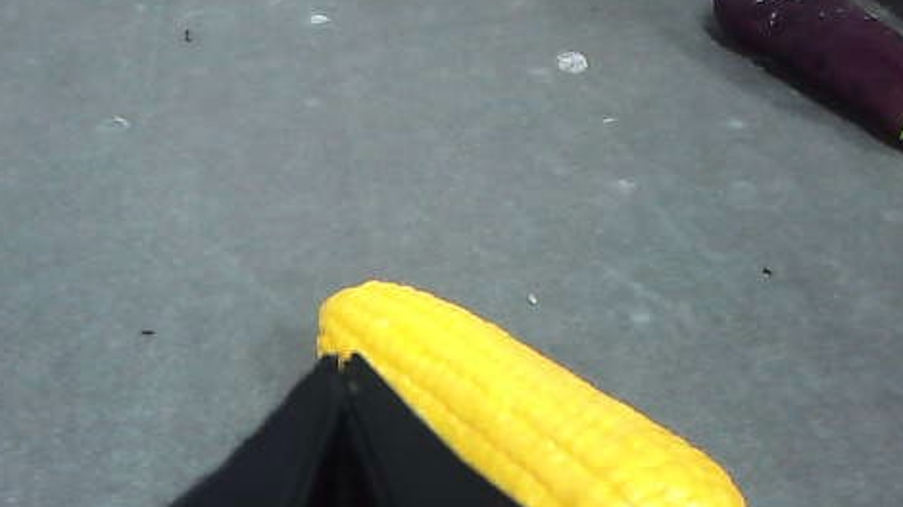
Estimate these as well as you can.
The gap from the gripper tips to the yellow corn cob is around 95 millimetres.
